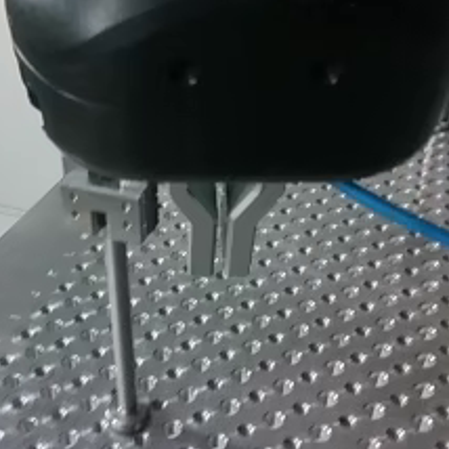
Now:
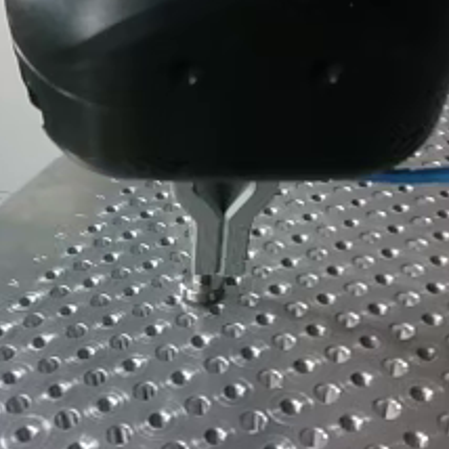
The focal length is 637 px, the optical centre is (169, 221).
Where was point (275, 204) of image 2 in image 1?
[206, 316]
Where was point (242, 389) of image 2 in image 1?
out of view
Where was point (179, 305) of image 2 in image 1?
[104, 440]
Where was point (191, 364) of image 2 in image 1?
out of view
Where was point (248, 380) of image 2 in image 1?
out of view
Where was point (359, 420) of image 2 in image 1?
out of view
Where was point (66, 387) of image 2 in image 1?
out of view
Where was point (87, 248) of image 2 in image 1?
[19, 365]
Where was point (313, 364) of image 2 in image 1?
out of view
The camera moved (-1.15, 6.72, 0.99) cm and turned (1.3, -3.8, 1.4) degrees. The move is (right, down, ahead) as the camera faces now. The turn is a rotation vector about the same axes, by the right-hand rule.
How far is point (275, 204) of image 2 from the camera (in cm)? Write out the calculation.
Match in image 1: (206, 316)
Lens distortion: small
With the camera's turn undone = (206, 316) rotated by (-1.3, 3.8, -1.4) degrees = (251, 330)
Shift in y = 330 - 204 = 126 px
Pixels from centre = 330 - 221 = 109 px
Depth = (focal length × move down - pixels from centre × move ahead) / shift = (637 × 6.72 - 109 × 0.99) / 126 = (4280.64 - 107.91) / 126 = 4172.73 / 126 = 33.1 cm
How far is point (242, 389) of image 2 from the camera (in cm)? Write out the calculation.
Match in image 1: out of view, so can't triangulate
Estimated depth ≈ 22.7 cm
